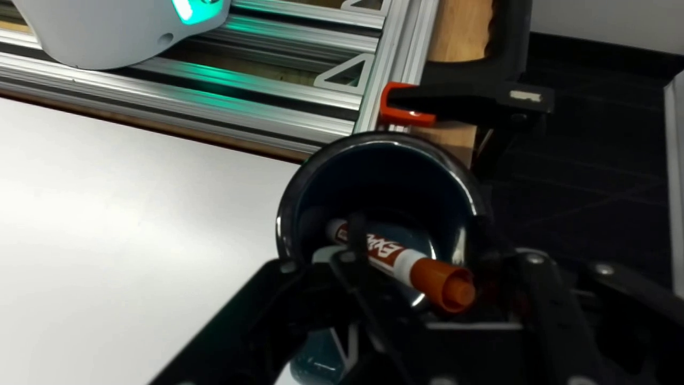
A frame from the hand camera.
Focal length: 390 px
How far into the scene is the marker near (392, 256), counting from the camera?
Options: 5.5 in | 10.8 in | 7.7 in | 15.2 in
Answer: 7.7 in
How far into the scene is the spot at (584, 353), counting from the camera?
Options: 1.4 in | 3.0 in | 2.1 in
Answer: 3.0 in
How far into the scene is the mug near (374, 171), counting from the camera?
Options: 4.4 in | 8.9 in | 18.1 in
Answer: 8.9 in
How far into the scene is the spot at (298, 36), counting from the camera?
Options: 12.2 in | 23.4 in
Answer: 12.2 in
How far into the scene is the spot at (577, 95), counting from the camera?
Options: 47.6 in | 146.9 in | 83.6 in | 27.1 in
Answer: 47.6 in
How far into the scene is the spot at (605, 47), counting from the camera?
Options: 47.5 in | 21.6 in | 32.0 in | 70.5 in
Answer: 47.5 in
